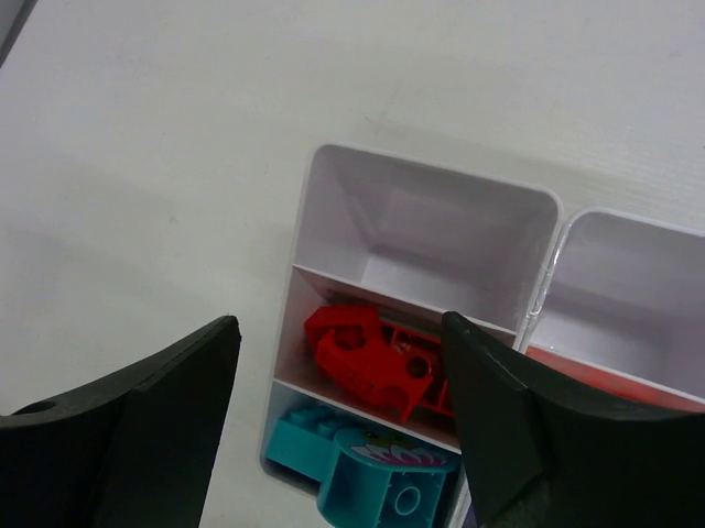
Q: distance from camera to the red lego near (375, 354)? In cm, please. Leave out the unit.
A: 19.3
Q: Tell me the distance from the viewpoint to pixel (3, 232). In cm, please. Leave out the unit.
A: 36.2
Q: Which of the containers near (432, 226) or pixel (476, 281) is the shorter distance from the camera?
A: containers near (432, 226)
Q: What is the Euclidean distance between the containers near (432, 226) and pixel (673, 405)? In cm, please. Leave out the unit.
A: 12.2
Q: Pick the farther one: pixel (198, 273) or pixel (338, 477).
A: pixel (198, 273)
